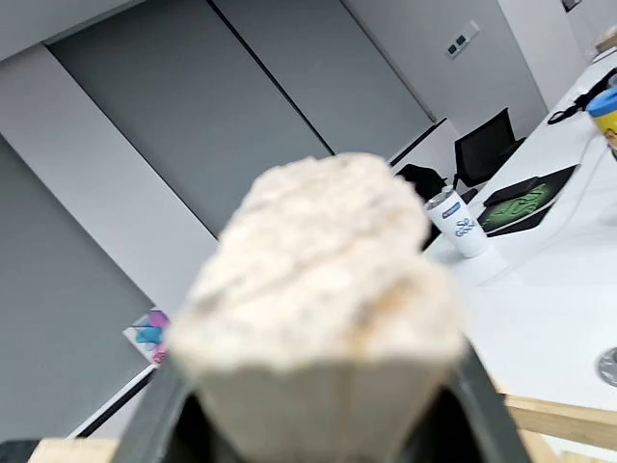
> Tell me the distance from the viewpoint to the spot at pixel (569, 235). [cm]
Estimated at 55.9 cm.
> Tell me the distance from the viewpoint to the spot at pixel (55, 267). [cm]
Estimated at 159.1 cm.
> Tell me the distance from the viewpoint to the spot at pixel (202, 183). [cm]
Estimated at 194.9 cm.
